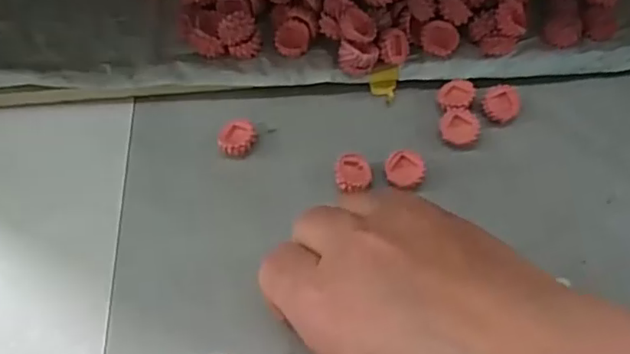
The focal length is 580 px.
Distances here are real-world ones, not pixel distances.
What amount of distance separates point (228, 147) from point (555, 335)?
0.189 meters

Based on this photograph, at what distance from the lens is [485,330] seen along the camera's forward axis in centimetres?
16.7

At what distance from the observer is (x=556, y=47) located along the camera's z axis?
0.317 metres

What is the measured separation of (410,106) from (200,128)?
0.380 ft

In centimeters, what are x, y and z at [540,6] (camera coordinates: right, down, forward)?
(12.8, -9.7, 32.7)

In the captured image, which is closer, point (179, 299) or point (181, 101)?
point (179, 299)

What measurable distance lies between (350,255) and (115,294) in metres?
0.137

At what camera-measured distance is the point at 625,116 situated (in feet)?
1.033

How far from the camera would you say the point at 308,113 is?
322 millimetres

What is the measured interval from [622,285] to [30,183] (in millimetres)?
298

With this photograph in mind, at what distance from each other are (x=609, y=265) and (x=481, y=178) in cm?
7.3

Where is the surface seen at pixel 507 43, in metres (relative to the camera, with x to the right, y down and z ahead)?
(0.104, -0.072, 0.309)

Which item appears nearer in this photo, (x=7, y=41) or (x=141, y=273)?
(x=141, y=273)

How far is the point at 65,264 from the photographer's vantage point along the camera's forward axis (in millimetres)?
285

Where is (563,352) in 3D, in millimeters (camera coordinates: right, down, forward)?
(68, 48, 160)

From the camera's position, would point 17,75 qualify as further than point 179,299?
Yes

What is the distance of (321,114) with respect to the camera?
0.322 meters

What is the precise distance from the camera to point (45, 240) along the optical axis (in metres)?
0.292

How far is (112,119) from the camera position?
1.060ft

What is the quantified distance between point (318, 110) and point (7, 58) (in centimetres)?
17.4

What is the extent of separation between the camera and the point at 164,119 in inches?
12.68
